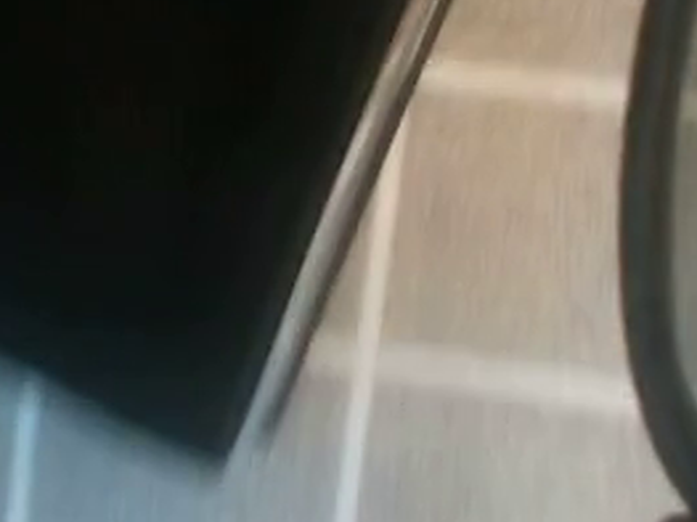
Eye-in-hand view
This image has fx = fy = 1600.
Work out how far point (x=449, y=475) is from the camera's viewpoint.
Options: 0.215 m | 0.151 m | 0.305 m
0.215 m
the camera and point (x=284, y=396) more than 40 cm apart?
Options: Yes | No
No
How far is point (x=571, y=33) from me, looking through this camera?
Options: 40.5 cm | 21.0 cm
21.0 cm
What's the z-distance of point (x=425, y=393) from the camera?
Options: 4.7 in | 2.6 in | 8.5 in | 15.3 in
8.5 in
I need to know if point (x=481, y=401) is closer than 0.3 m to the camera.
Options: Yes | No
Yes
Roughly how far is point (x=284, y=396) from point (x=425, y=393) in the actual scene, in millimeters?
19 mm.
